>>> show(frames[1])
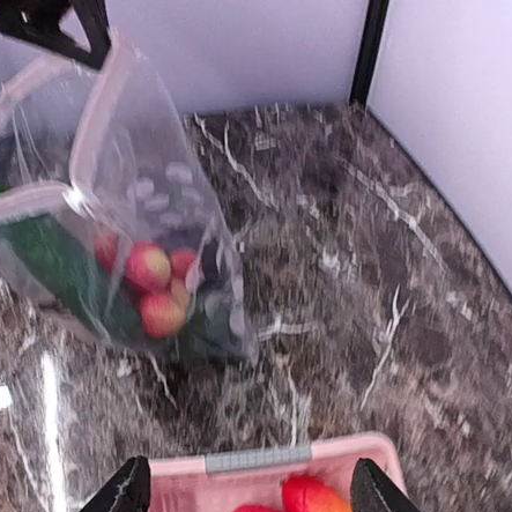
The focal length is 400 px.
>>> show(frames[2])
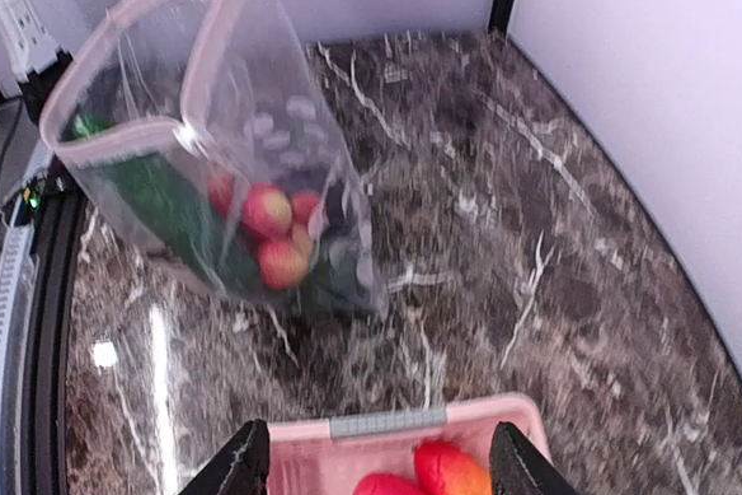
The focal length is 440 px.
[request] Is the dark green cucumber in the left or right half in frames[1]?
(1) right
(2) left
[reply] (2)
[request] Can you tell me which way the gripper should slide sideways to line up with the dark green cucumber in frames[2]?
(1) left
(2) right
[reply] (1)
